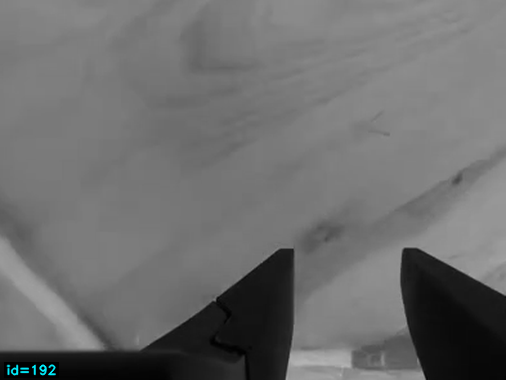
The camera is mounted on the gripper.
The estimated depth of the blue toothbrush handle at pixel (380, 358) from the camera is 0.166 metres.
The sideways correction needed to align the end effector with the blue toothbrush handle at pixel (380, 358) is 0.019 metres to the right.
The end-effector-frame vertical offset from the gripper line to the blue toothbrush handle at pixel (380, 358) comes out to 0.065 metres down.
